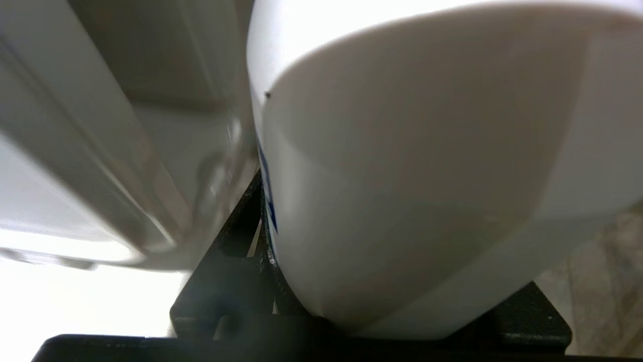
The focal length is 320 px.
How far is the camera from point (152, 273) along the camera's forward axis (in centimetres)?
16.2

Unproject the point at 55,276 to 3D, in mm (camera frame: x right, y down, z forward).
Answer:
(-127, 46, 153)

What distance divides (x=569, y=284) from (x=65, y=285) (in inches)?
29.31

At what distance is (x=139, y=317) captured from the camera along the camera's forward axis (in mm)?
153

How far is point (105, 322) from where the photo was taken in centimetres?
15.0

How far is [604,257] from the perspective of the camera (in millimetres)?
620

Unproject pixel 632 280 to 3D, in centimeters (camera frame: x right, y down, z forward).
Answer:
(59.5, 18.9, 59.6)

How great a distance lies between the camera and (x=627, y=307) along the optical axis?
569 mm

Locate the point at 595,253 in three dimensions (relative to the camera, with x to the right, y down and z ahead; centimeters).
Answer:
(55.0, 14.3, 62.6)

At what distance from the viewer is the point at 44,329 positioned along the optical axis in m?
0.146

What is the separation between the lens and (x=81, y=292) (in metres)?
0.153

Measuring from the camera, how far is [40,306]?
5.87 inches

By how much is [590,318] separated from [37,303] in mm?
757

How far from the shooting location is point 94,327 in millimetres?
149
